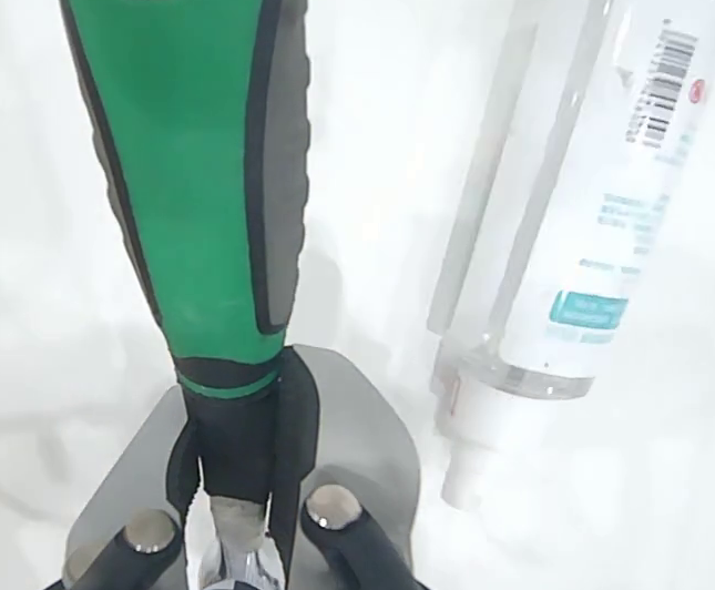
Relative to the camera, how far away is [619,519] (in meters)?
0.20

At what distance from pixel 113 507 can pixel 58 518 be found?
0.518 ft

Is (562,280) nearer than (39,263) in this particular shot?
Yes

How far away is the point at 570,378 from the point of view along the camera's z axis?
0.14m

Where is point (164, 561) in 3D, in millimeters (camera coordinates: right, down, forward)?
(-29, 40, 73)

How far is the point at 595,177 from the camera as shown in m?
0.13

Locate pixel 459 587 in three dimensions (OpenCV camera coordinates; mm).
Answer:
(38, 113, 204)

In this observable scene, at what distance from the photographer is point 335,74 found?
0.519ft

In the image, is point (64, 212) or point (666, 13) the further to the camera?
point (64, 212)

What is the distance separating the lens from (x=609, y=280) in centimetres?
13.2

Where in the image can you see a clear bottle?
(595,203)

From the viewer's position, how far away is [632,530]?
7.74 inches

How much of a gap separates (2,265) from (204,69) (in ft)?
0.48

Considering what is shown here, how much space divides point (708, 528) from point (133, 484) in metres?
0.20

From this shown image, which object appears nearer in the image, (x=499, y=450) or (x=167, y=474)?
(x=167, y=474)

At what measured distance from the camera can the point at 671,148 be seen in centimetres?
12.5

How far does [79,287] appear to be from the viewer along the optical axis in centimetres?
17.5
